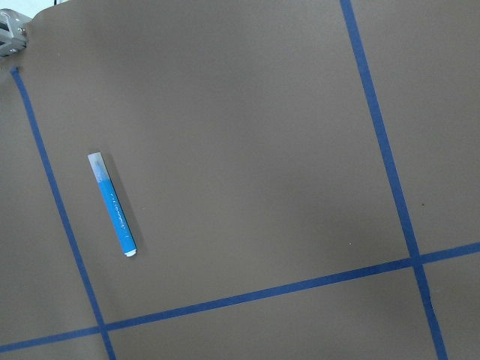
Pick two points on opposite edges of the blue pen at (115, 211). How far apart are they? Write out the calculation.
True size ≈ 13.3 cm
Opposite edges: (93, 153), (132, 255)
Size in pixels = sqrt((132 - 93)^2 + (255 - 153)^2) = 109 px
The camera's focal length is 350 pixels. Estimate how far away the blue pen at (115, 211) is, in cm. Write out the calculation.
Depth = focal length * true size / size in pixels = 350 * 13.3 / 109 = 42.7 cm
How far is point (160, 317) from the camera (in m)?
0.437
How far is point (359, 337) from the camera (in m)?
0.389
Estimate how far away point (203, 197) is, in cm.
41.0
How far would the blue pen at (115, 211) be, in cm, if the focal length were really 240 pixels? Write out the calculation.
Depth = focal length * true size / size in pixels = 240 * 13.3 / 109 = 29.3 cm
